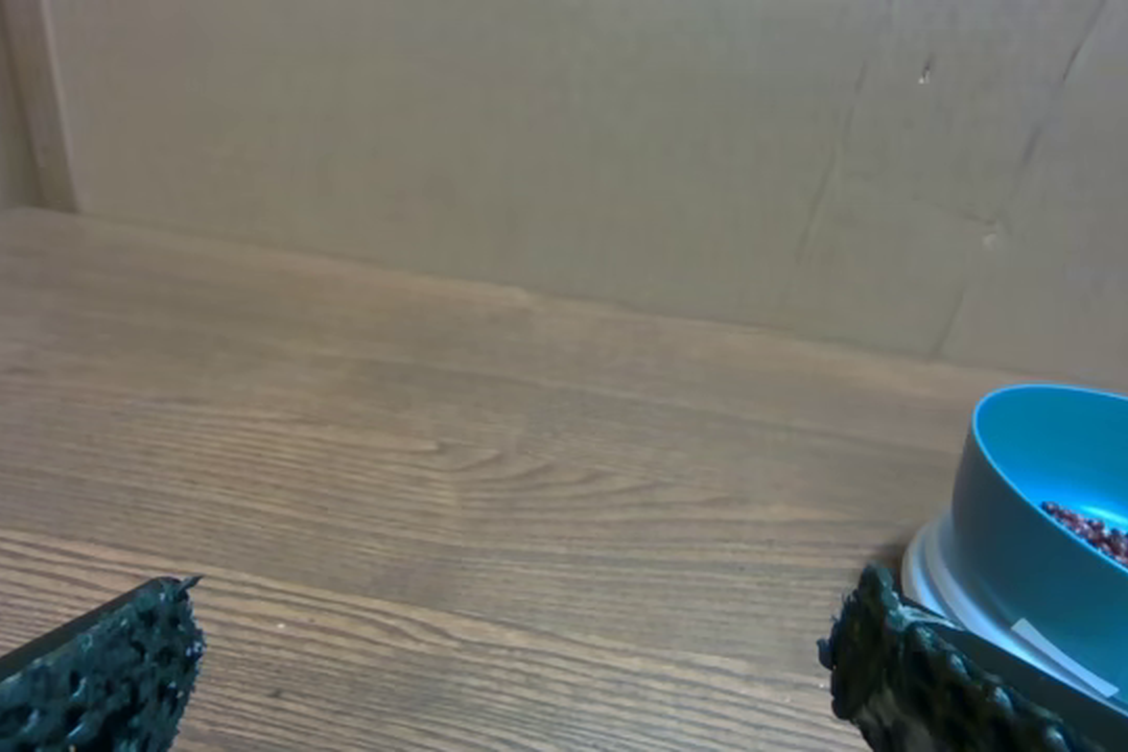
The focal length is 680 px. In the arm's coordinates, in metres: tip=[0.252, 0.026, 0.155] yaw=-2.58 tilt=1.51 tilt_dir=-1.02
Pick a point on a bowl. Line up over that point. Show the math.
Bowl: at (1087, 450)
Spot straight below the gripper: below the picture
Error right in the picture ≈ 0.297 m
Error up in the picture ≈ 0.213 m
Picture right, in the arm's axes = (cos(yaw), sin(yaw)) = (cos(-2.58), sin(-2.58)) = (-0.846, -0.533)
Picture up, in the arm's axes = (-sin(yaw), cos(yaw)) = (0.533, -0.846)
Move = error right * picture right + error up * picture up = 0.297 * (-0.846, -0.533) + 0.213 * (0.533, -0.846) = (-0.138, -0.338) m
Goal = tip + move = (0.252, 0.026) + (-0.138, -0.338) = (0.114, -0.312) m
Length of the move = sqrt((-0.138)^2 + (-0.338)^2) = 0.365 m
Lined up before moving (within 0.02 m)? 0.365 >= 0.02, so no
